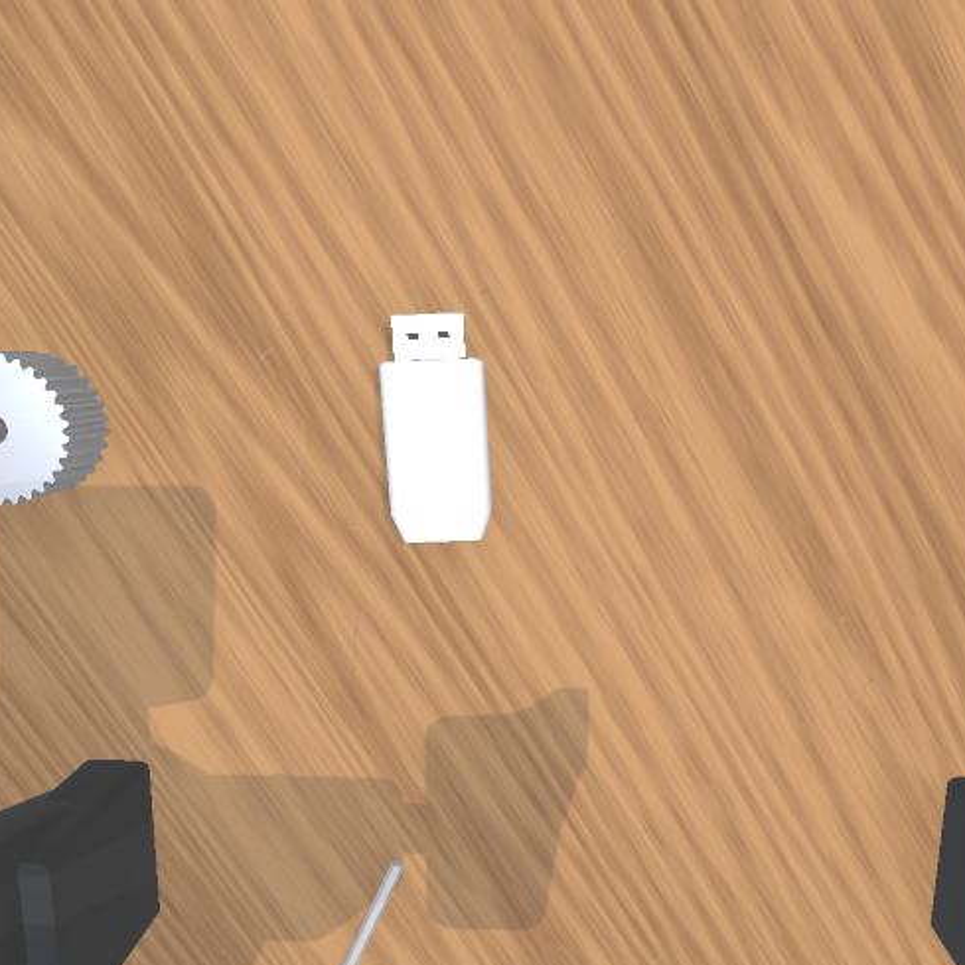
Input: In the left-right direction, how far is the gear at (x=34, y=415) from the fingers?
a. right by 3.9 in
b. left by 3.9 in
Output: b.
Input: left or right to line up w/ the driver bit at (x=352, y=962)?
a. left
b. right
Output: a.
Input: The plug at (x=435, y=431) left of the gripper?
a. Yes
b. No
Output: a.
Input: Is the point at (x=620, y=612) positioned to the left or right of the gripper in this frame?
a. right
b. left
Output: a.
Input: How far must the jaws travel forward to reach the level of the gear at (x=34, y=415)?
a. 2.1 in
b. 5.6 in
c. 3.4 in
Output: c.
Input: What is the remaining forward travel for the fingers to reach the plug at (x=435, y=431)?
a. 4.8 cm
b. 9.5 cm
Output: b.
